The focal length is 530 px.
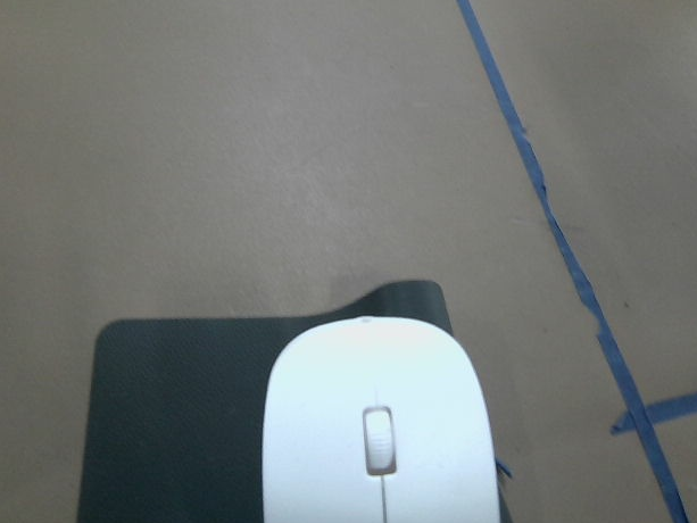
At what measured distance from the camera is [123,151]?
28.6 centimetres

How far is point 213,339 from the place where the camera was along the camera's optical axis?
0.816 ft

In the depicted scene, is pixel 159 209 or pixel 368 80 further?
pixel 368 80

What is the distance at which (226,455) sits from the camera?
22.7 centimetres

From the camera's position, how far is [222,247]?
27.2 centimetres

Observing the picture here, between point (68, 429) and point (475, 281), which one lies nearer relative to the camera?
point (68, 429)

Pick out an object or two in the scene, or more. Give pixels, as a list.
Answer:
- mouse [380,433]

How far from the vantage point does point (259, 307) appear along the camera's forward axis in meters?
0.261

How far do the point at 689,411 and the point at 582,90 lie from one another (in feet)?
0.723

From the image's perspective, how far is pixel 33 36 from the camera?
1.012ft

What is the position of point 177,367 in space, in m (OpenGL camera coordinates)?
(-0.078, -0.048, -0.240)

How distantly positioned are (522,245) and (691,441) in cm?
13.2

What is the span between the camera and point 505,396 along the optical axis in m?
0.264

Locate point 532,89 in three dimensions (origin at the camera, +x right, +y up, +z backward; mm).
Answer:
(126, 118, -364)

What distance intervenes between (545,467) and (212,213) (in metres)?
0.209

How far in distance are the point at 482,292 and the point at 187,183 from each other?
17.0 cm

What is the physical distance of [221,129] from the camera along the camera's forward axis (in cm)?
30.4

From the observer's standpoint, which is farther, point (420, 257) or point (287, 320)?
point (420, 257)
